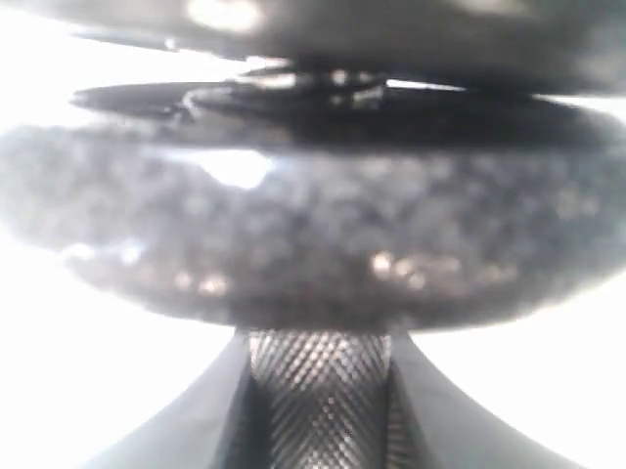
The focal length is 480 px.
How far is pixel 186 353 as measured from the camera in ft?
0.54

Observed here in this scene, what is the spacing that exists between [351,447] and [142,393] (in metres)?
0.11

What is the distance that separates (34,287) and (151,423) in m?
0.12

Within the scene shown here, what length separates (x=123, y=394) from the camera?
167mm

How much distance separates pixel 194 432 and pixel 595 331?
14.3cm

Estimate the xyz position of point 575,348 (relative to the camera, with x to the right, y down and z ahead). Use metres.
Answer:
(0.087, 0.045, 0.160)

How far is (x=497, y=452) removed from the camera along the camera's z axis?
6.1cm

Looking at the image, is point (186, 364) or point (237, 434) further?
point (186, 364)

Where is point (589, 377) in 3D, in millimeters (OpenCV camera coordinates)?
(91, 54, 160)

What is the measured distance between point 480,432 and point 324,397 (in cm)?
2.3

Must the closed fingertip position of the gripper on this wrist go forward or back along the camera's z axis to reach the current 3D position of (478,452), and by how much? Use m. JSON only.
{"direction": "back", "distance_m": 0.058}

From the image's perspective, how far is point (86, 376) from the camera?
0.551 feet

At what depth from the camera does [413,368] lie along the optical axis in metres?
0.09

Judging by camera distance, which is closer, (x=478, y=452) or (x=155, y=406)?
(x=478, y=452)

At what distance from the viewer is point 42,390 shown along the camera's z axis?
0.17 m

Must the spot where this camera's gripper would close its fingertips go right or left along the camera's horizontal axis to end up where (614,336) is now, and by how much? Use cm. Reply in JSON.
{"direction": "right", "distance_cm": 9.7}

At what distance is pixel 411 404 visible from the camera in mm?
75

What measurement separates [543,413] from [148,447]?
0.13 m

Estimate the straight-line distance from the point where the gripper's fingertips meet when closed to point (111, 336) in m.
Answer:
0.09

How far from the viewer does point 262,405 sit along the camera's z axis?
81mm

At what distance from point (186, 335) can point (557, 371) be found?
121mm

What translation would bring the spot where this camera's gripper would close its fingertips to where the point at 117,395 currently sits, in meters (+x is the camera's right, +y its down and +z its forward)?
(-0.068, 0.031, 0.048)

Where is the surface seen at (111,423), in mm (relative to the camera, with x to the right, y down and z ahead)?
(-69, 73, 168)

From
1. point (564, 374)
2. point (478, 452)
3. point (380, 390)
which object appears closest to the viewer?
point (478, 452)

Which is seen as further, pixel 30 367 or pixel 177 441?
pixel 30 367

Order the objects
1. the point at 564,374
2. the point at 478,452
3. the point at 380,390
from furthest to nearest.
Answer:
the point at 564,374, the point at 380,390, the point at 478,452

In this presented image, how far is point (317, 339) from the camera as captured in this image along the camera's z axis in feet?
0.25
